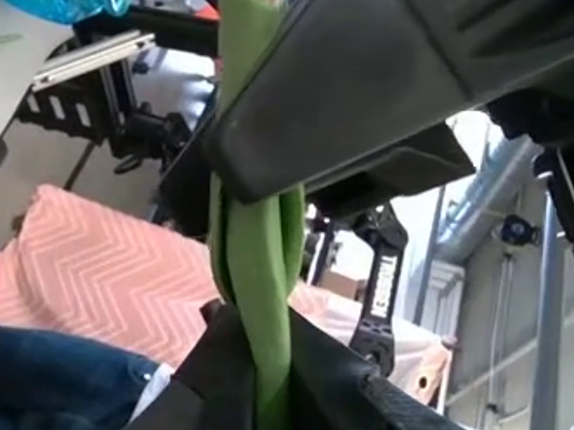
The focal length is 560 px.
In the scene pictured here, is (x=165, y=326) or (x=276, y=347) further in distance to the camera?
(x=165, y=326)

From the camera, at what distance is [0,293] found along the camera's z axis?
6.519 ft

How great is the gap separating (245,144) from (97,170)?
2.812 m

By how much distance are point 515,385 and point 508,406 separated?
0.528 feet

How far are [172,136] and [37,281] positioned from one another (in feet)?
4.938

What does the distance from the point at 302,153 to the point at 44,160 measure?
2346 millimetres

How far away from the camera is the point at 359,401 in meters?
0.067

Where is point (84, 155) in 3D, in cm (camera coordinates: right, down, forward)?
(-95.1, -28.1, 253.5)

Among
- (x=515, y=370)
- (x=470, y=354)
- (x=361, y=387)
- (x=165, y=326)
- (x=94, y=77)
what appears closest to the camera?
(x=361, y=387)

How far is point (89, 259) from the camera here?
2.153 metres

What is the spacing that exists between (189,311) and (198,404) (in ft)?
6.907

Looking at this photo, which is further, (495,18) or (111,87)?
(111,87)

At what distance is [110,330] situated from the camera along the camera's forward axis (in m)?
1.997

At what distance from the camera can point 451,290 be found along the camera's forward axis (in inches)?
216.52

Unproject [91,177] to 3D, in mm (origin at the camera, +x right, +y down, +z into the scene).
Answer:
(-957, -183, 2645)

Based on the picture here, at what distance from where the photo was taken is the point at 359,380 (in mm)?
73

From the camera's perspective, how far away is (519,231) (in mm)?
5079

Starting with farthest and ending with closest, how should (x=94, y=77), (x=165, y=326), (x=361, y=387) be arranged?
(x=165, y=326), (x=94, y=77), (x=361, y=387)

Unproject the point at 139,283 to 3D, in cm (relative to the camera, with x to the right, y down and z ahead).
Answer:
(-58.3, 27.0, 215.3)

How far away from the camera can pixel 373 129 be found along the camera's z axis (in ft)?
0.269

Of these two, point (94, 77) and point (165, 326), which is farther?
point (165, 326)

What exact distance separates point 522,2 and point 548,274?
3108 millimetres

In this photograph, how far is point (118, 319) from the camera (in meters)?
2.028
